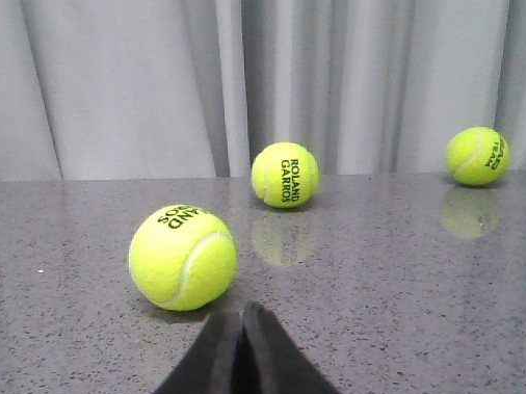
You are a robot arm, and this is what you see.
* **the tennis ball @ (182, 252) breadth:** 6.8 cm.
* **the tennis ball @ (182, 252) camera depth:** 30.1 cm.
